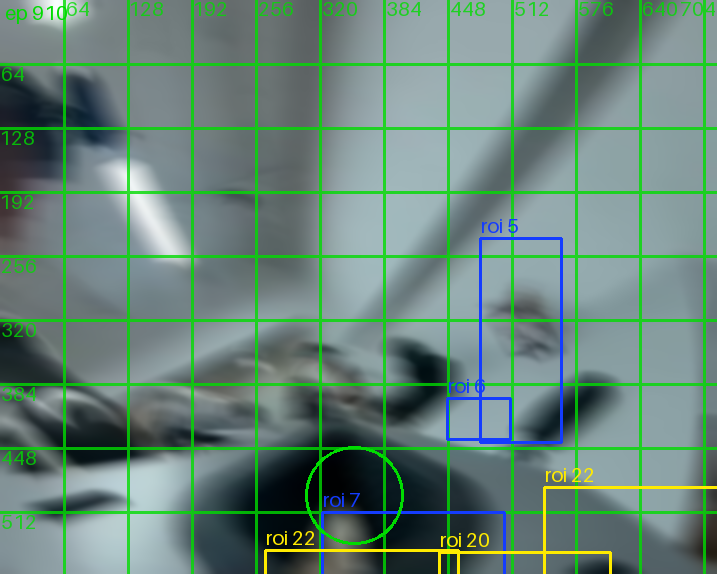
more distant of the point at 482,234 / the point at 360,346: point at 360,346
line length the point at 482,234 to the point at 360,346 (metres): 2.35
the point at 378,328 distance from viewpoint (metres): 2.58
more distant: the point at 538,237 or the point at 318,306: point at 318,306
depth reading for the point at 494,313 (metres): 1.27
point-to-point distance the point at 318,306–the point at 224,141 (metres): 2.32
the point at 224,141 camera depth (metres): 1.84
